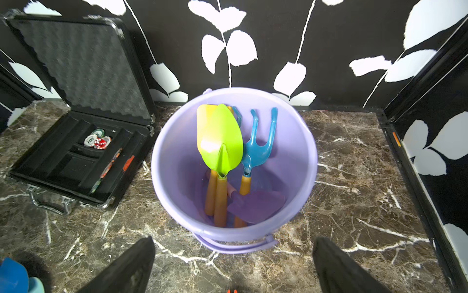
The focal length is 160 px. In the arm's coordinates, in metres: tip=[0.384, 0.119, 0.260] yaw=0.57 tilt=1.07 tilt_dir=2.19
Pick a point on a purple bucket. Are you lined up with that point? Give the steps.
Purple bucket: at (296, 151)
Going straight down, the gripper lands at: (244, 262)
Offset right in the image ≈ 0.085 m
Offset up in the image ≈ 0.123 m
Image right, in the arm's axes = (cos(yaw), sin(yaw)) = (cos(0.57), sin(0.57)) = (0.842, 0.540)
Image up, in the arm's axes = (-sin(yaw), cos(yaw)) = (-0.540, 0.842)
Move = offset right * image right + offset up * image up = 0.085 * (0.842, 0.540) + 0.123 * (-0.540, 0.842) = (0.005, 0.149) m
Goal = tip + move = (0.384, 0.119) + (0.005, 0.149) = (0.389, 0.268) m
Distance to move = sqrt(0.005^2 + 0.149^2) = 0.149 m
Lined up (within 0.02 m)? 0.149 >= 0.02, so no
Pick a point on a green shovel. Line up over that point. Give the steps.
Green shovel: at (222, 137)
Going straight down, the gripper lands at: (244, 262)
Offset right in the image ≈ -0.026 m
Offset up in the image ≈ 0.153 m
Image right, in the arm's axes = (cos(yaw), sin(yaw)) = (cos(0.57), sin(0.57)) = (0.842, 0.540)
Image up, in the arm's axes = (-sin(yaw), cos(yaw)) = (-0.540, 0.842)
Move = offset right * image right + offset up * image up = -0.026 * (0.842, 0.540) + 0.153 * (-0.540, 0.842) = (-0.105, 0.115) m
Goal = tip + move = (0.384, 0.119) + (-0.105, 0.115) = (0.279, 0.234) m
Distance to move = sqrt((-0.105)^2 + 0.115^2) = 0.156 m
Lined up already (within 0.02 m)? 0.156 >= 0.02, so no
